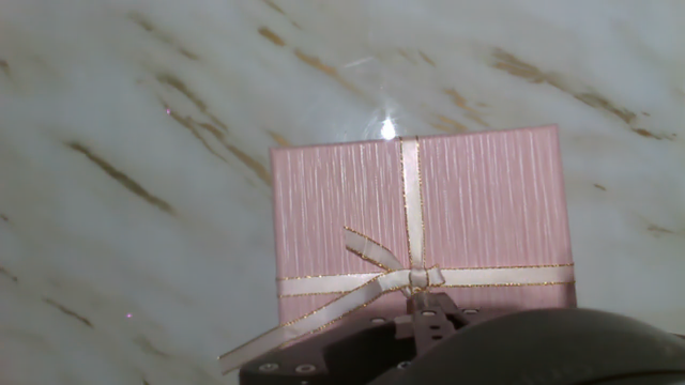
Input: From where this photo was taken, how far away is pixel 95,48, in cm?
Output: The depth is 33.8cm.
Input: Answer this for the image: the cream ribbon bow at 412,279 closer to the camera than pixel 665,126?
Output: yep
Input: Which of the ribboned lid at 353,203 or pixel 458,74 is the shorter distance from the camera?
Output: Going with the ribboned lid at 353,203.
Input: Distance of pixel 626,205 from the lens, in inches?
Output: The depth is 12.5in.
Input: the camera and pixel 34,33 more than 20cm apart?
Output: yep
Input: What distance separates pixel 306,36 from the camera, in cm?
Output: The depth is 33.4cm.
